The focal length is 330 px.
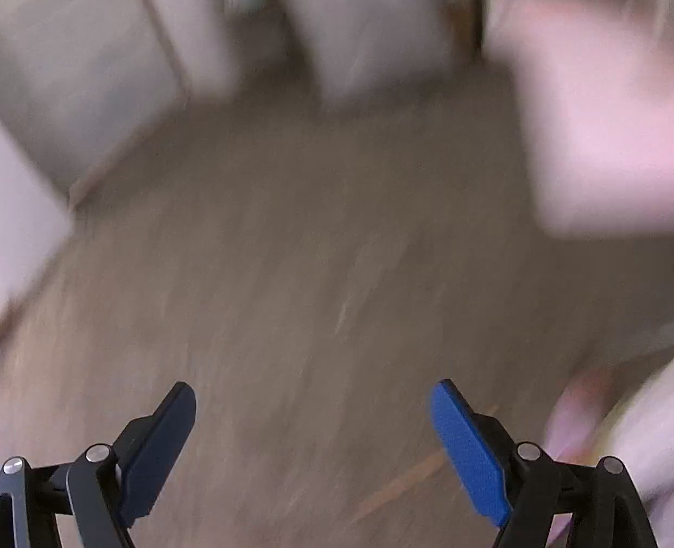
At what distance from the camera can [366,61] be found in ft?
2.657

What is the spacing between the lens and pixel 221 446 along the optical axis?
376 mm

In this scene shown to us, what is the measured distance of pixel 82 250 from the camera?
70.5 cm

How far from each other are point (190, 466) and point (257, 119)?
0.821 meters

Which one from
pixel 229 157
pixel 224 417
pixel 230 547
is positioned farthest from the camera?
pixel 229 157

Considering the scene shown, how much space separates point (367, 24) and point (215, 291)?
0.789 m

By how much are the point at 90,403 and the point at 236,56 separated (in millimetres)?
1215

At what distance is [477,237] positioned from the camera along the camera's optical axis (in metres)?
0.479

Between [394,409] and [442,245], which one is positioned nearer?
[394,409]

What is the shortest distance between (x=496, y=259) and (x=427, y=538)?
381 mm

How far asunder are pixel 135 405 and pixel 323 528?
352mm

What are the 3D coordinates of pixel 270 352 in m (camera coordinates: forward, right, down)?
(0.443, -0.091, 0.107)

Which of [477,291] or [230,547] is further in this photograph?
[477,291]

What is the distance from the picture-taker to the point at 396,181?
0.577 metres

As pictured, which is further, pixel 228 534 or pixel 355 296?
pixel 355 296

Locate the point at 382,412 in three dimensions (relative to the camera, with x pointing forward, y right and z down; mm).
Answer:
(372, 56, 163)

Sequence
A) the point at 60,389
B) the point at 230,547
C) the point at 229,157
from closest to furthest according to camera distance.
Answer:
the point at 230,547
the point at 60,389
the point at 229,157

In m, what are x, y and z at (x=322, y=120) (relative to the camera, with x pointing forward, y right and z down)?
(0.743, -0.030, -0.368)

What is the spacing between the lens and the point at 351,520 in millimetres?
302

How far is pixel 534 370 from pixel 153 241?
72.0 centimetres

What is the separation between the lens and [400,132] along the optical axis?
26.10 inches

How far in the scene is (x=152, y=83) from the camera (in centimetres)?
113.3

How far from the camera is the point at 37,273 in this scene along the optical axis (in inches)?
28.94
